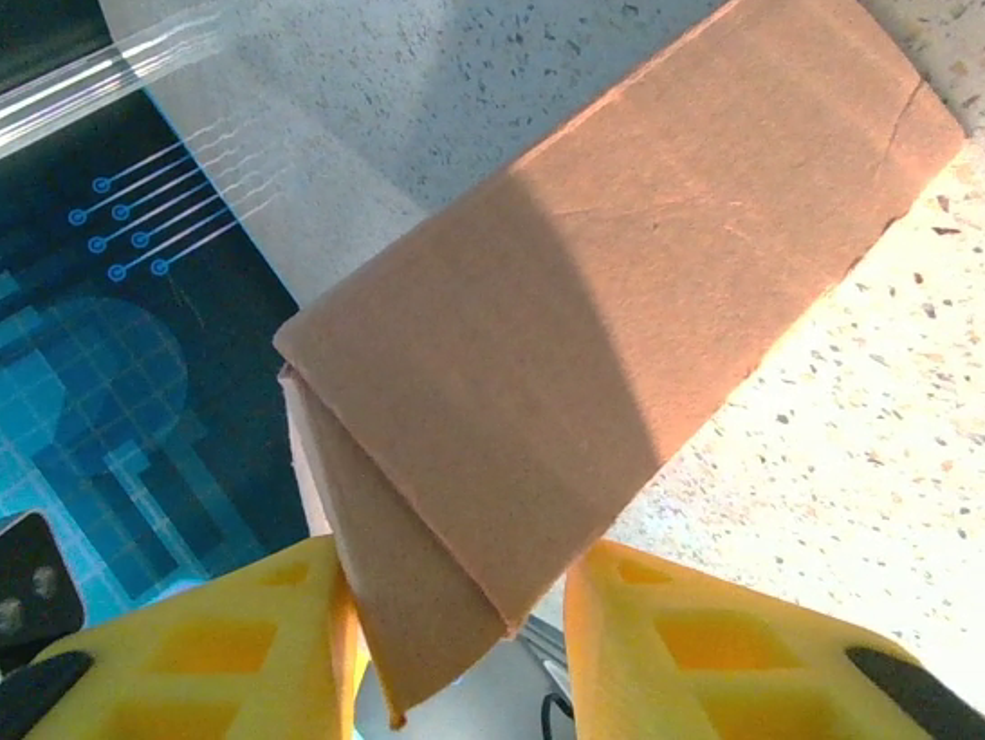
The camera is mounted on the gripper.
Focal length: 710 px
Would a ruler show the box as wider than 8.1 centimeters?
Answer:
no
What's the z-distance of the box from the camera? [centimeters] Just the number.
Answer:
9.1
